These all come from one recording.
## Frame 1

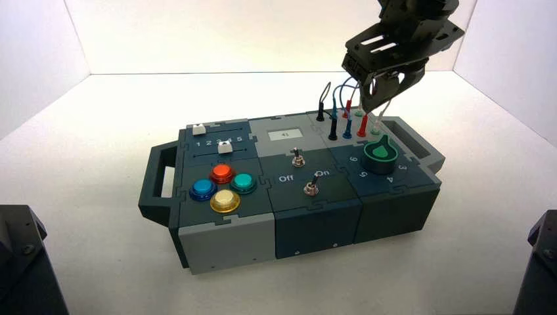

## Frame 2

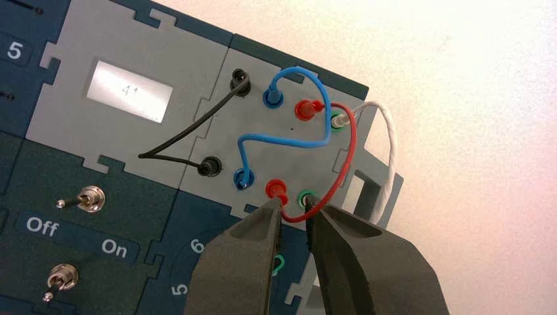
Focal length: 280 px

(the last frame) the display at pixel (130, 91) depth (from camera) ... 18.4 centimetres.
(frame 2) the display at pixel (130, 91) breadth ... 2.5 centimetres.
